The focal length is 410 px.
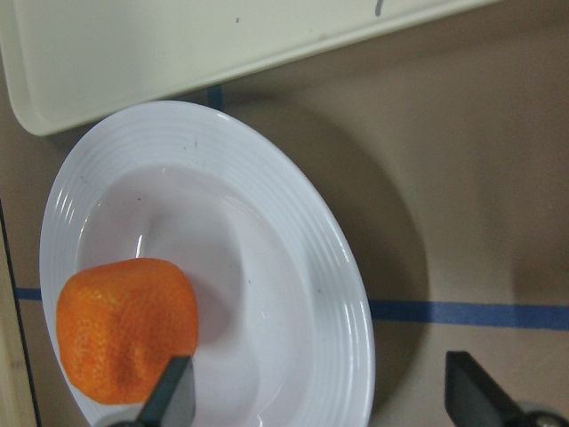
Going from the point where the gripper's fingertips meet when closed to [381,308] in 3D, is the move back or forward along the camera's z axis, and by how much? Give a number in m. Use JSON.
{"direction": "forward", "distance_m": 0.035}

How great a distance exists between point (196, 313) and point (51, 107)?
7.32 inches

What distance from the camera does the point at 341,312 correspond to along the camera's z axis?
174mm

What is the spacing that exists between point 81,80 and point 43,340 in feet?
0.716

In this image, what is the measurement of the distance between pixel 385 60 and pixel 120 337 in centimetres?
16.9

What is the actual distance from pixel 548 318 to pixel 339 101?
125 millimetres

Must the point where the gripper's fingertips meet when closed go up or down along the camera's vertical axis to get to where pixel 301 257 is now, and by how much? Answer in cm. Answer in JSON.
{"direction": "up", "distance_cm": 3.8}

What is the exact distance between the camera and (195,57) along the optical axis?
22.3cm

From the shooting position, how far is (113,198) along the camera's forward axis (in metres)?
0.238

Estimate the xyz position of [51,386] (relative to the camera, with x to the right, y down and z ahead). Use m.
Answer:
(-0.199, 0.147, 0.349)

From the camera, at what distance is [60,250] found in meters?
0.258

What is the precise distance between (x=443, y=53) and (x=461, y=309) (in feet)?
0.350

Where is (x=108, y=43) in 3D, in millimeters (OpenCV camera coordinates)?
(-110, -105, 254)

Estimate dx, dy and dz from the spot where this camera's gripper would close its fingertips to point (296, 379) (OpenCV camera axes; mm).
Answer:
(-7, 24, 43)

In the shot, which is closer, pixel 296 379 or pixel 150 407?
pixel 150 407

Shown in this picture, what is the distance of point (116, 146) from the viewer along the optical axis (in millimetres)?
222

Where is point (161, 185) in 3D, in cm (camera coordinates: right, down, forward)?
(-6.8, -1.5, 22.4)

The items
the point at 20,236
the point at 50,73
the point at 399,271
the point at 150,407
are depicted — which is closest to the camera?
the point at 150,407

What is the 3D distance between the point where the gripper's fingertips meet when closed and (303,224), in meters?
0.055

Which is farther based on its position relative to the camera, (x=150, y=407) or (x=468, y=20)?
(x=468, y=20)

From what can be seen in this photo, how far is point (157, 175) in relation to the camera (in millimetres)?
221

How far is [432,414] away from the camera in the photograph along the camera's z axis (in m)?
0.190

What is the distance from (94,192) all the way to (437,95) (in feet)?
0.623

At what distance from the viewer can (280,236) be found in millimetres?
185

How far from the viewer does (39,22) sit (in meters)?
0.283

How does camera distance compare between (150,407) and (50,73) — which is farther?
(50,73)

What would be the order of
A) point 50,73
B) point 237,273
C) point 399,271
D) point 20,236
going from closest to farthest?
point 399,271, point 237,273, point 50,73, point 20,236
